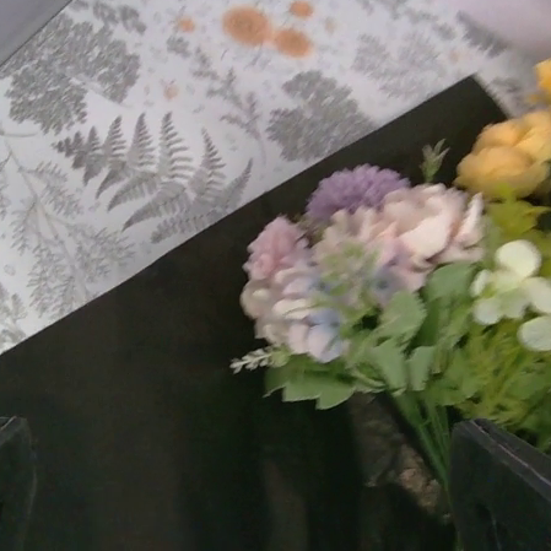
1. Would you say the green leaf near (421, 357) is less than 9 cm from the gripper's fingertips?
Nope
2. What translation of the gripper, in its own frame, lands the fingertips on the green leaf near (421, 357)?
9.1 cm to the right / 9.0 cm down / 15.2 cm forward
